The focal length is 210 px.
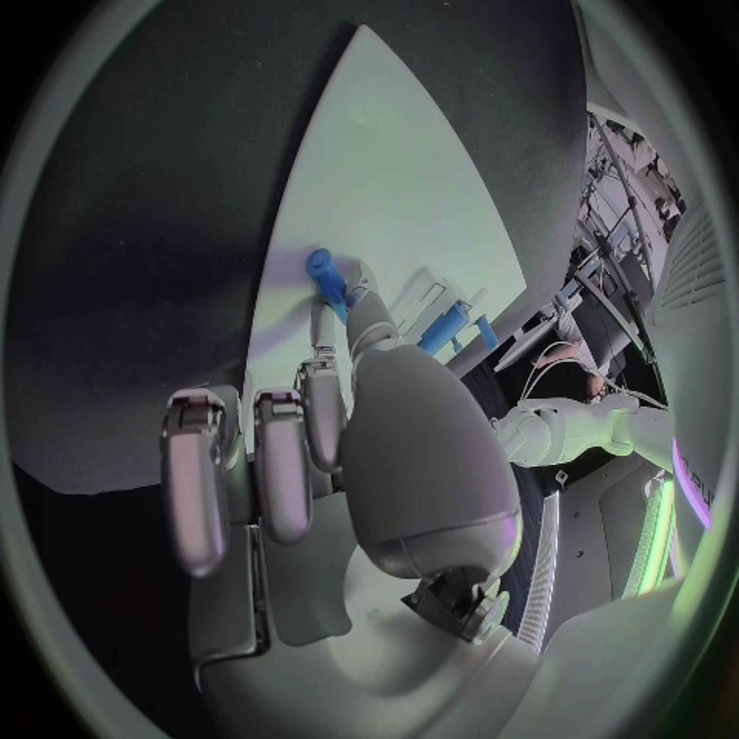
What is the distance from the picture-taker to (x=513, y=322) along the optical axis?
0.46 m

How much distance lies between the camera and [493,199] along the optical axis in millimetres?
117

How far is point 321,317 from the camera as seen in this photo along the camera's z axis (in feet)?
0.40

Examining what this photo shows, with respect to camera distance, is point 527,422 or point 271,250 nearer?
point 271,250

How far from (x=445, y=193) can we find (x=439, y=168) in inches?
0.63

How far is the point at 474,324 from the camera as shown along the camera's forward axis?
0.922 ft

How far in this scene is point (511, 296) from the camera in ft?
0.95

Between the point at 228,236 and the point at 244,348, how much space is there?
0.233 ft

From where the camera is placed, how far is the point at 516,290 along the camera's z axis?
0.28 m

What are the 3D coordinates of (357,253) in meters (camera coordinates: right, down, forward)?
(-0.003, -0.053, 0.112)

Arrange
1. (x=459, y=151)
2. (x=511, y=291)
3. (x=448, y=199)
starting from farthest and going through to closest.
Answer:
(x=511, y=291) > (x=448, y=199) > (x=459, y=151)

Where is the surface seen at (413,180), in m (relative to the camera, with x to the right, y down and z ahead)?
(0.026, -0.078, 0.089)

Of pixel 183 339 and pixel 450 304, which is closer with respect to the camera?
pixel 183 339

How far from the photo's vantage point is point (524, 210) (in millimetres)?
138

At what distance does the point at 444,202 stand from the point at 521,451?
36.8 cm

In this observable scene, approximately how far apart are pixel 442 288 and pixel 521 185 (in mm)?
102

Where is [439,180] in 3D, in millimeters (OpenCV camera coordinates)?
(42, -84, 94)

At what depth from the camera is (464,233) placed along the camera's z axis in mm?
134

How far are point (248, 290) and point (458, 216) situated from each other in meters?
0.14

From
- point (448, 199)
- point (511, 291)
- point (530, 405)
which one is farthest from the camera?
point (530, 405)

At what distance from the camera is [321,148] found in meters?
0.06

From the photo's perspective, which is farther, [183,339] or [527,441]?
[527,441]
